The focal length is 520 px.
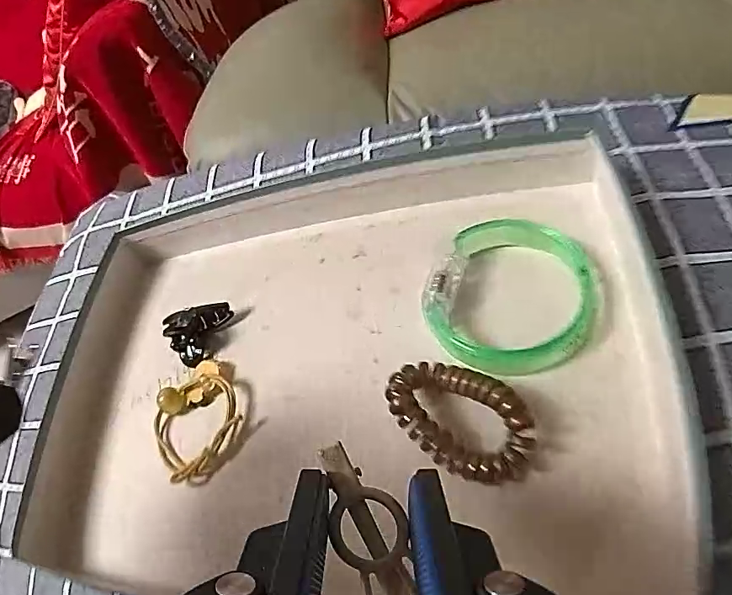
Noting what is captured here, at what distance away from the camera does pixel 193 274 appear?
0.30 m

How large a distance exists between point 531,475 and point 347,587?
80 millimetres

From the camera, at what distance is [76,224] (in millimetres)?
410

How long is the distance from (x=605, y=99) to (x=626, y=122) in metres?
0.03

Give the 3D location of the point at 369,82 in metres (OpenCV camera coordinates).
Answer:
(0.004, -0.242, 0.548)

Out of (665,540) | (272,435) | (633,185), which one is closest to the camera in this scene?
(665,540)

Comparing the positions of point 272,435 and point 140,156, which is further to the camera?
point 140,156

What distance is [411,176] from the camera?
0.26 m

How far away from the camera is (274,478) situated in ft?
0.67

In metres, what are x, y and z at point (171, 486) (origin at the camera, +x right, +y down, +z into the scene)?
(-0.091, 0.086, 0.218)

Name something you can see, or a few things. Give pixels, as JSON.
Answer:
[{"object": "brown spiral hair tie", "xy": [463, 423]}, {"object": "green bangle", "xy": [513, 297]}, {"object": "yellow hair tie", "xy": [202, 423]}, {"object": "ring", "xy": [366, 533]}]

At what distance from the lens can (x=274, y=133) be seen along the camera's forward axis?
1.711 feet

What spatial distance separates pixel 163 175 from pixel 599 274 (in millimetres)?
750

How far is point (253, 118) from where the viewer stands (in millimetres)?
542

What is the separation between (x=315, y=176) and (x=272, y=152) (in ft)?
0.34

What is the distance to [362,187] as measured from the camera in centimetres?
26.8

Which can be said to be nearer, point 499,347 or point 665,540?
point 665,540

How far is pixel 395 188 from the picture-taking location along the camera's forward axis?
0.874 feet
